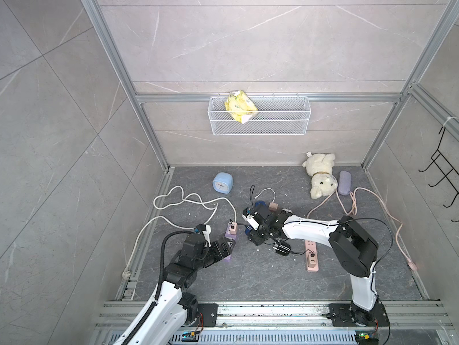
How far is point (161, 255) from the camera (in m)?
0.609
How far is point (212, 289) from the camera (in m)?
0.811
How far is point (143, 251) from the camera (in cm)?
93.2
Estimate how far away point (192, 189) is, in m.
1.128
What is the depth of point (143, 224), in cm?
104.4
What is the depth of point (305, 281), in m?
0.829
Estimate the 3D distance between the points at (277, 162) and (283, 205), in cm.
31.4
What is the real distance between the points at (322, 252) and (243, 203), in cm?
43.7
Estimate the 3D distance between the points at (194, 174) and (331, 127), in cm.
78.6
